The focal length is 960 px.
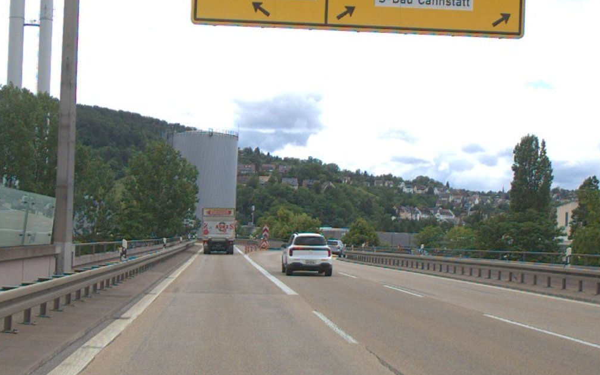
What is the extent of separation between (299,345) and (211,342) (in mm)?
1269

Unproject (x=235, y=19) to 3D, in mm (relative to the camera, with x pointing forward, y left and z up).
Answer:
(23005, 1544, 3805)

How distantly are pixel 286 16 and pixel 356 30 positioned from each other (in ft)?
5.60

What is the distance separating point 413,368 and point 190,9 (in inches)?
544

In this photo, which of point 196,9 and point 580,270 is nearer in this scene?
point 196,9

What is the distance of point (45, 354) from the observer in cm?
1108

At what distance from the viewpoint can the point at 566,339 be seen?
14.9m

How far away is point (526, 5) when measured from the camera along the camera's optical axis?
23.6 m

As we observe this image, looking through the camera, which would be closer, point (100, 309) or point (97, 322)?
point (97, 322)

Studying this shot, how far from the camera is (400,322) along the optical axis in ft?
57.3

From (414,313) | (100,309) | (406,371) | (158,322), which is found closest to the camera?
(406,371)

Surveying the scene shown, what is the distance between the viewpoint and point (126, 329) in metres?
15.1

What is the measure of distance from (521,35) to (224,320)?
1081 cm

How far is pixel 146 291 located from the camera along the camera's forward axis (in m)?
25.7

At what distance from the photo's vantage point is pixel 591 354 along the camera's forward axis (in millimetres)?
12975

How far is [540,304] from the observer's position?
75.0ft

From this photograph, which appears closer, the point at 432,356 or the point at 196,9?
the point at 432,356

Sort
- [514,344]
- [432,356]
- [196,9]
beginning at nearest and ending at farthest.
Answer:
[432,356] < [514,344] < [196,9]

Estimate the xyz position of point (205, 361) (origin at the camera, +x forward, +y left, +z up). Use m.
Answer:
(11.51, 1.14, -2.00)

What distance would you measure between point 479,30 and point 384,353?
12.6 m

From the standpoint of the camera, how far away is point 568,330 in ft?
53.9

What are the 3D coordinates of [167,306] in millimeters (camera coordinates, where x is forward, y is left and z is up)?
(20596, 2862, -2463)

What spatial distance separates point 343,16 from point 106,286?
8.57 m
